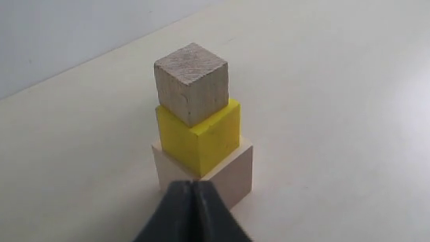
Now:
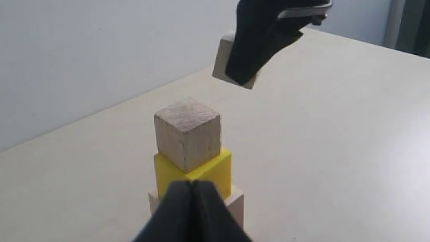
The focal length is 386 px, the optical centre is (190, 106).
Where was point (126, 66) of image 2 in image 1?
[124, 6]
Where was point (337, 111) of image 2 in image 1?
[353, 50]
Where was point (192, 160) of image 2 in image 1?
[196, 114]
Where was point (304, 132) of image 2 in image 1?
[317, 75]
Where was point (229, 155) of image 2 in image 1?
[238, 106]
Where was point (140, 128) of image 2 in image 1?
[142, 73]
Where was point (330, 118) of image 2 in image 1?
[345, 58]
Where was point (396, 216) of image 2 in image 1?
[414, 164]
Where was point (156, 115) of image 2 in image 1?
[156, 65]
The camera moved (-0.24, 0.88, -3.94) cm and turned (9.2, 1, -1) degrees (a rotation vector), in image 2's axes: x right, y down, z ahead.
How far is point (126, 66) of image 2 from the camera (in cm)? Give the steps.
Same point in image 1: (124, 6)
Lens distortion: small
With the camera's turn undone = (124, 6) rotated by (-9.2, -1, 1) degrees = (120, 69)
Shift in x = 120 - 126 = -6 px, too small to triangulate
Depth ~ 78.2 cm
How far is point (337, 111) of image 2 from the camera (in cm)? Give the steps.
Same point in image 1: (353, 50)
Lens distortion: small
With the camera's turn undone = (353, 50) rotated by (-9.2, -1, 1) degrees = (344, 115)
Shift in x = 344 - 337 = 7 px, too small to triangulate
Depth ~ 73.3 cm
